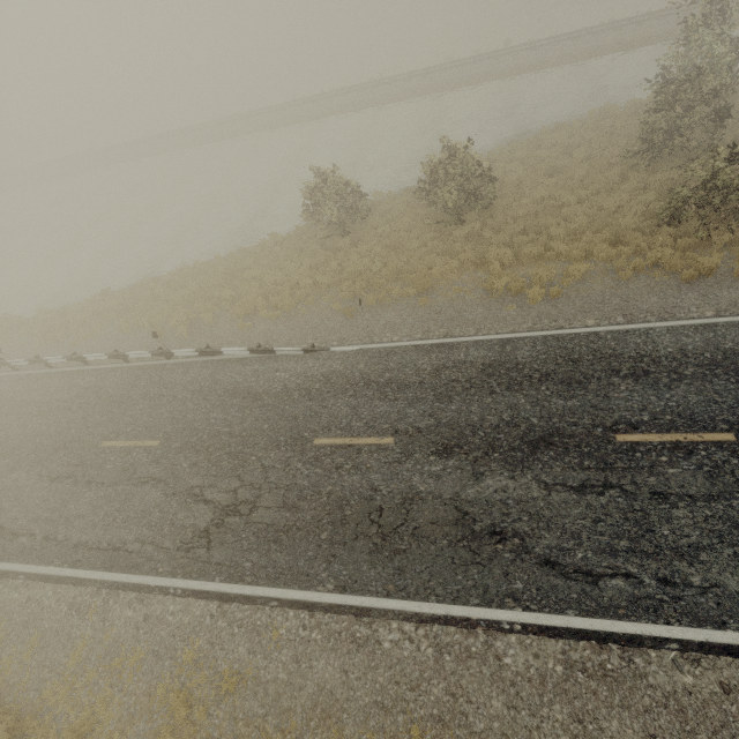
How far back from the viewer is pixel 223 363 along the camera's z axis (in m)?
13.4

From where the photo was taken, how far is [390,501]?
869 cm

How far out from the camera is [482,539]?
7.76m

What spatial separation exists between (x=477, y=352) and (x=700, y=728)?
326 inches

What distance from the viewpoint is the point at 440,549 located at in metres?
7.84

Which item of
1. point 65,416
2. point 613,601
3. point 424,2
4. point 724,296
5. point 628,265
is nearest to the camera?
point 613,601

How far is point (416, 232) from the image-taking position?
16.3 metres

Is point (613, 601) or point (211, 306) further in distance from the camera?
point (211, 306)

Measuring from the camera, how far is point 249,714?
696 centimetres

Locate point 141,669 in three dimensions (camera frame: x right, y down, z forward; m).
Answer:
(-4.85, 6.37, 7.86)

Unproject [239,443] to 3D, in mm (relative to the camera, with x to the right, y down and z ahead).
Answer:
(-3782, 2168, 10758)

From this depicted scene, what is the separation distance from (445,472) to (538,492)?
80.5 inches

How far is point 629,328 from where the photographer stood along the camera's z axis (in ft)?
34.2

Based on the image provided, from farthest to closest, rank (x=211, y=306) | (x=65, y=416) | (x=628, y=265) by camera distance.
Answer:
(x=211, y=306) > (x=65, y=416) > (x=628, y=265)

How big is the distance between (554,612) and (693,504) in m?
3.53

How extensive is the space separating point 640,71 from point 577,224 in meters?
19.0

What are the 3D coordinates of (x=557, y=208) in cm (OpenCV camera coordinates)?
(793, -681, 1562)

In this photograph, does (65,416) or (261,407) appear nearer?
(261,407)

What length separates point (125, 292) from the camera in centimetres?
1858

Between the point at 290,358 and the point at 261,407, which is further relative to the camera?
the point at 290,358
